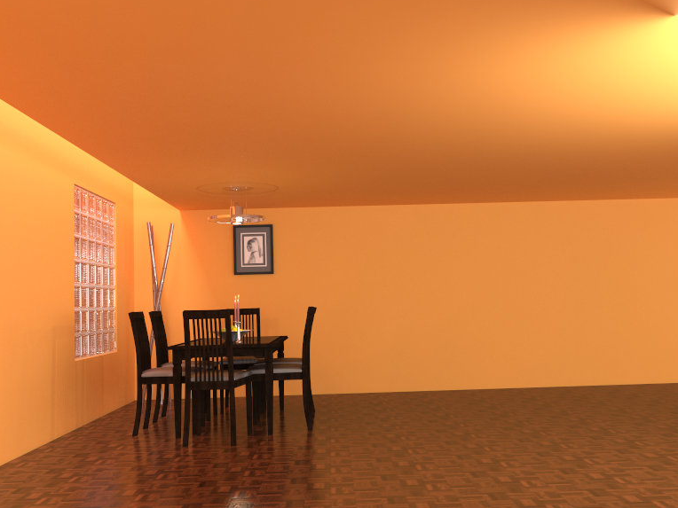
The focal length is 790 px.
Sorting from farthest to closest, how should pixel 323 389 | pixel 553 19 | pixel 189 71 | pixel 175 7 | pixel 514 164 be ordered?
pixel 323 389
pixel 514 164
pixel 189 71
pixel 553 19
pixel 175 7

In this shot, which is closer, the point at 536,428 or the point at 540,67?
the point at 540,67

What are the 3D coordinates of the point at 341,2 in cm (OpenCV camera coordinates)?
(1, -76, 236)

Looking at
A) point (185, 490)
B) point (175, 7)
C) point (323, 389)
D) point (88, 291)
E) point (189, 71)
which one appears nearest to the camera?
point (175, 7)

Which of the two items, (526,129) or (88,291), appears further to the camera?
(88,291)

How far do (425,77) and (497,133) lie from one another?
1.21 metres

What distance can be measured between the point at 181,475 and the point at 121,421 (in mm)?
2123

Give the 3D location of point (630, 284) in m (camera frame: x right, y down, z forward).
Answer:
(2.70, 0.28, 7.25)

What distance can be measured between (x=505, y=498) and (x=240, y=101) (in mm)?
2025

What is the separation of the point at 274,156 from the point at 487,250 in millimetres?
3109

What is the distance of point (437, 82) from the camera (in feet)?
10.7

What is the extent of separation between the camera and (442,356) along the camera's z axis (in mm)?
7193

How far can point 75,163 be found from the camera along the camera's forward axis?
18.5 feet

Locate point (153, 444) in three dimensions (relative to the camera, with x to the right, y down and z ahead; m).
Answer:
(-1.12, 1.15, 4.76)

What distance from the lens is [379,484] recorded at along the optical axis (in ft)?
11.6

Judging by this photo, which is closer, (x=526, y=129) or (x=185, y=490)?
(x=185, y=490)

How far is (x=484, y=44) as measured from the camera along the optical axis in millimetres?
2779

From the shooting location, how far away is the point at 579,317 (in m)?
7.23

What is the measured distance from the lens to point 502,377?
7.19 m

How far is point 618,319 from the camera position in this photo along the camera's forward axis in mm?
7230

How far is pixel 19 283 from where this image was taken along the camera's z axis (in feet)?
15.0

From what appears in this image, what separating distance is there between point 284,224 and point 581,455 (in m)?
3.90

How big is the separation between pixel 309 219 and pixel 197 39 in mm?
4630
